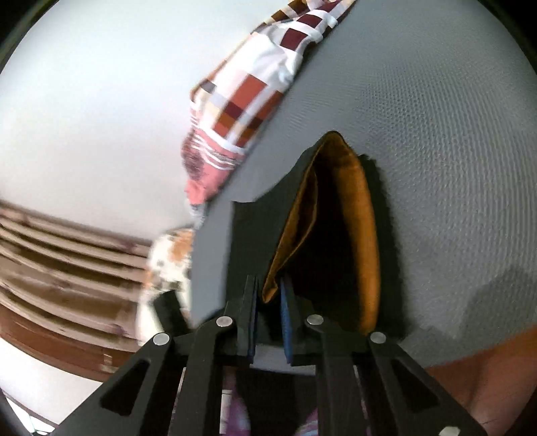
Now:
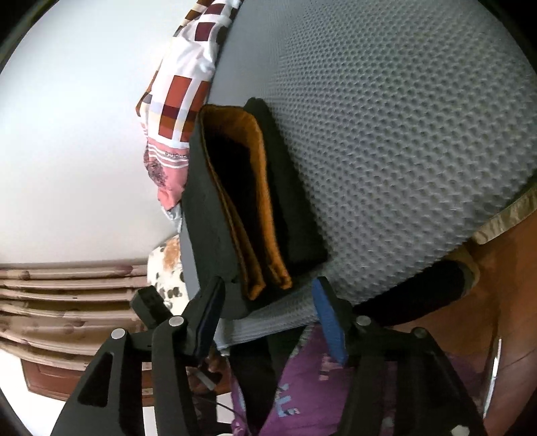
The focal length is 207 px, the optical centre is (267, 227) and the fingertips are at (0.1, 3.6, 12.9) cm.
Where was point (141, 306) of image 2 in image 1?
[161, 308]
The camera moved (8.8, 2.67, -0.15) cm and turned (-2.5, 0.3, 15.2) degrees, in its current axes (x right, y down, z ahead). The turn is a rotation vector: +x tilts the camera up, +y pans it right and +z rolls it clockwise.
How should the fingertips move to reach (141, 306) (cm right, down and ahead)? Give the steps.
Match in image 1: (161, 308)
Lens distortion: too large to triangulate
Estimated depth ≈ 26.9 cm
Right of the camera ≈ -20.3 cm
Down from the camera ≈ 12.7 cm
Offset = (right, down, depth) − fingertips = (-20.3, 12.7, 26.9) − (0.1, 3.6, 12.9) = (-20.4, 9.1, 14.0) cm
Between the fingers? no
